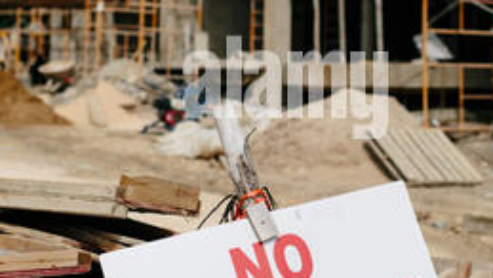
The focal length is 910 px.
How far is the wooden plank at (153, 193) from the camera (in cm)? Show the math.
Endpoints: (115, 190), (200, 201)
Physical span ≈ 40.3 cm
Apparent span = √((200 - 115)² + (201 - 190)²) = 86 px
Distance from the camera = focal length × physical span / apparent span = 910 × 40.3 / 86 = 426.4 cm
